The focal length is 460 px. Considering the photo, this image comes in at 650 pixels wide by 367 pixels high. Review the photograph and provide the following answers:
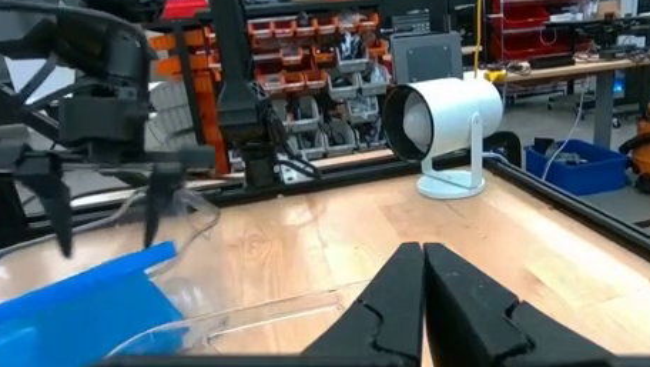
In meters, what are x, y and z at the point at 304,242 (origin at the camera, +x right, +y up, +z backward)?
(-0.023, -0.071, -0.570)

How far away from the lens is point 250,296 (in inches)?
18.62

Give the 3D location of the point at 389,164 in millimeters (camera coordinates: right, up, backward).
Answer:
(109, 31, -759)

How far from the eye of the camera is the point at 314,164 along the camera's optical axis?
0.807 metres

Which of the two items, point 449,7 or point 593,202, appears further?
point 449,7

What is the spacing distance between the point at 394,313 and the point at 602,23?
383.3cm

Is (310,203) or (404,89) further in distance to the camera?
(310,203)

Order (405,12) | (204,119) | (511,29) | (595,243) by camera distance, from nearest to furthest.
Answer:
(595,243)
(204,119)
(511,29)
(405,12)

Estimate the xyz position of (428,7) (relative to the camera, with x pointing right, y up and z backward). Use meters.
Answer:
(1.013, 1.713, -4.402)

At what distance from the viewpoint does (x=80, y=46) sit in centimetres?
39.7

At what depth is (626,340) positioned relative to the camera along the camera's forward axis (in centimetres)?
32.4

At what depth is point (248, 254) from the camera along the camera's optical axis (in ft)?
1.848

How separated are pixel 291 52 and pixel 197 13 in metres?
0.656

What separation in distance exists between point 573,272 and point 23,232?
28.37 inches

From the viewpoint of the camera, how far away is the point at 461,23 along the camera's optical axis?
4.367m

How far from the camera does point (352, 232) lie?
0.580 meters

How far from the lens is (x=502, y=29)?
10.743 ft

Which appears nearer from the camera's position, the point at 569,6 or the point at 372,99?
the point at 372,99

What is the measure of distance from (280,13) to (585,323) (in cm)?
205.1

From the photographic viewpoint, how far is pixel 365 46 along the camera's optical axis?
2215mm

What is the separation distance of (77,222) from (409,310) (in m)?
0.747

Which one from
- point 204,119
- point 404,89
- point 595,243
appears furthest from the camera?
point 204,119

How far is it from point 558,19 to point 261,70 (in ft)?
7.776
